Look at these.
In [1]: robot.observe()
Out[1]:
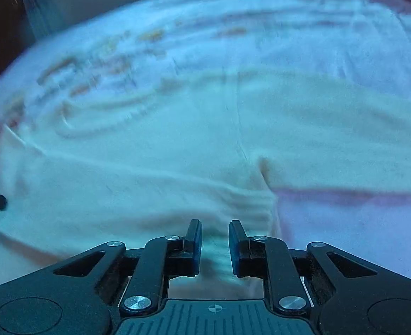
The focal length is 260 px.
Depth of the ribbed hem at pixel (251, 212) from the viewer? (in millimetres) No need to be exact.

176

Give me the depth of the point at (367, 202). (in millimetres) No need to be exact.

157

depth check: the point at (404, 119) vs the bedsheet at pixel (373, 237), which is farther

point at (404, 119)

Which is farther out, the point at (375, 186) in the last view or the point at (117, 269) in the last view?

point at (375, 186) in the last view

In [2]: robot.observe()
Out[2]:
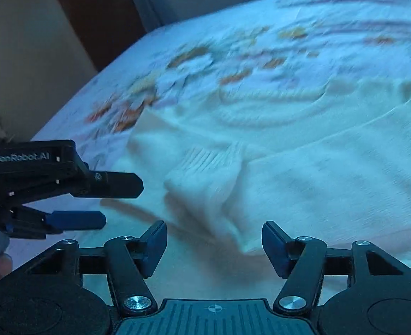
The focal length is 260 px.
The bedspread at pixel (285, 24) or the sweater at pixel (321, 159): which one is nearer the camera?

sweater

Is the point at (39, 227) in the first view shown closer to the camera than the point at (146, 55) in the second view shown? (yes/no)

Yes.

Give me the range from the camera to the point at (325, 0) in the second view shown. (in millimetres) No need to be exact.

618

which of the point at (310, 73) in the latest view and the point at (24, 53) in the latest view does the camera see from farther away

point at (24, 53) in the latest view

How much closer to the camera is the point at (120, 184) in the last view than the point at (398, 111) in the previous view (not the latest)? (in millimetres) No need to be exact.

41

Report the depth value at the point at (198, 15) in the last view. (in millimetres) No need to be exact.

1760

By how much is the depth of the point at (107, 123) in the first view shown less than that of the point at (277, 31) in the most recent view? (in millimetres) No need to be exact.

225

